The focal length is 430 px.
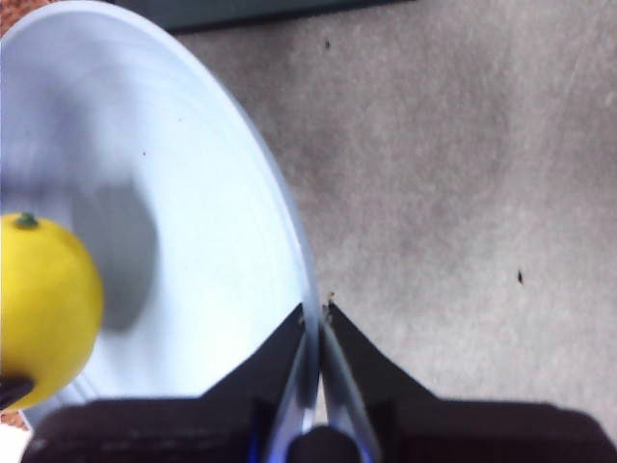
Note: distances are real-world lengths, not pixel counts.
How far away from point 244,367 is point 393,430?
40 millimetres

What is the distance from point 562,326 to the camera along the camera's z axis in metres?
0.204

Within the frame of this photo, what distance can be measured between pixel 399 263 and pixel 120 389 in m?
0.152

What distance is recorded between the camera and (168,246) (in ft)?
0.600

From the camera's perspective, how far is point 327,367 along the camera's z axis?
0.112 m

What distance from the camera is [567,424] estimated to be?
5.5 cm

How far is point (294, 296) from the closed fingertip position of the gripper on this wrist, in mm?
13

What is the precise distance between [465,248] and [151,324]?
0.156 metres

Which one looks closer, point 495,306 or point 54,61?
point 54,61

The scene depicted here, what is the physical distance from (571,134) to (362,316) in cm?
13.8

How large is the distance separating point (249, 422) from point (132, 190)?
153mm

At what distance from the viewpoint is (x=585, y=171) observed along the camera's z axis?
19.9 cm

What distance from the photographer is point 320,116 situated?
258mm

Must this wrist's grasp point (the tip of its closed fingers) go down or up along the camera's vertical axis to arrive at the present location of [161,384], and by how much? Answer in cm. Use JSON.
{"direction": "down", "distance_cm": 4.2}

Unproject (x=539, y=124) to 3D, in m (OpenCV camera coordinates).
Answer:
(0.106, -0.050, 0.207)

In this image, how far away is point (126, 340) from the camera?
20.3cm

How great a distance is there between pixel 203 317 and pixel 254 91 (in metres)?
0.160

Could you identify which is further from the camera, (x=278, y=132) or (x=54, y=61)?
(x=278, y=132)

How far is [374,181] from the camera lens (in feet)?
0.799

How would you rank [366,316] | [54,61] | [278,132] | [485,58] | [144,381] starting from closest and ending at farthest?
[54,61] → [144,381] → [485,58] → [366,316] → [278,132]

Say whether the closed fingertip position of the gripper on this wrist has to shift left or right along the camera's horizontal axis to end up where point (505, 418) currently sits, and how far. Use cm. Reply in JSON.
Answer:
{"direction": "right", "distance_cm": 2.4}

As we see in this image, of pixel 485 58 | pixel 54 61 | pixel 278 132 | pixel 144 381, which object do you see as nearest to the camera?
pixel 54 61

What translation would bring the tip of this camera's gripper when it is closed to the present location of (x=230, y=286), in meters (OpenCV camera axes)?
(-0.033, -0.004, 0.033)

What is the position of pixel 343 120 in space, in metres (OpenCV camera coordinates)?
(0.016, -0.064, 0.251)

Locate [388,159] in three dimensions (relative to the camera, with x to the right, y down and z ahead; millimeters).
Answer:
(40, -39, 240)

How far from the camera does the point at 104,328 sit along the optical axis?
0.686ft

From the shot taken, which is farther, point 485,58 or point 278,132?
point 278,132
